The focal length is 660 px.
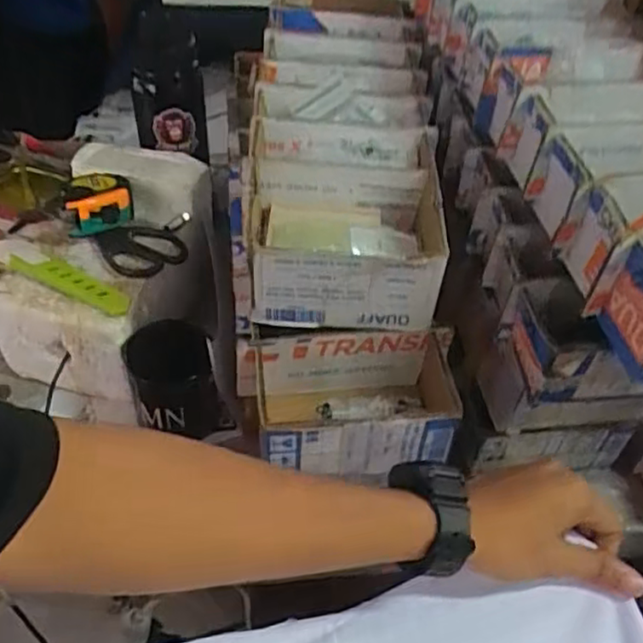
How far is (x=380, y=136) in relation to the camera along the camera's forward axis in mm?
628

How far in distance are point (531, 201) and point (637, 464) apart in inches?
11.46

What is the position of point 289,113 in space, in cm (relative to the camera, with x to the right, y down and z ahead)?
(-3.2, -20.7, 65.7)

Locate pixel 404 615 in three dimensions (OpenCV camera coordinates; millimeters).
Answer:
(52, 181, 403)

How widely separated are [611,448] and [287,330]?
0.335 meters

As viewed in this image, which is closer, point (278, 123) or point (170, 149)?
point (278, 123)

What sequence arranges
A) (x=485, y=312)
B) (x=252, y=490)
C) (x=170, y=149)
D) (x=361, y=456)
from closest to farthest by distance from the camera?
(x=252, y=490)
(x=361, y=456)
(x=485, y=312)
(x=170, y=149)

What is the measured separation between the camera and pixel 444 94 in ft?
2.376

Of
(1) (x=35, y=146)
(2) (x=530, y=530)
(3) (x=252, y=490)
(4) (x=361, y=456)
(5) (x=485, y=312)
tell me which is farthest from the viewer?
(1) (x=35, y=146)

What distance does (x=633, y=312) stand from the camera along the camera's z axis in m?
0.414

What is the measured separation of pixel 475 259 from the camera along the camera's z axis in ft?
2.062

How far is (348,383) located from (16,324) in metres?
0.319

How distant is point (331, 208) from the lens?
616mm

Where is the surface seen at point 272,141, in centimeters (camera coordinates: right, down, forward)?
(-4.9, -17.7, 65.1)

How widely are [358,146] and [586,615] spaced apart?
433mm

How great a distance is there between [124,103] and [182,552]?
1.003m

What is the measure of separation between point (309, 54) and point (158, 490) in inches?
22.97

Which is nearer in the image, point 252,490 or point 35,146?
point 252,490

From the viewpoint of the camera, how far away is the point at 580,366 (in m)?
0.463

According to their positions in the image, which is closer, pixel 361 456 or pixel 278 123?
pixel 361 456

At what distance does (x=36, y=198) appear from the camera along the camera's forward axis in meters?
0.835

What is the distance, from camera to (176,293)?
662mm

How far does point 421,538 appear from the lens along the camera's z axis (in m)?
0.357
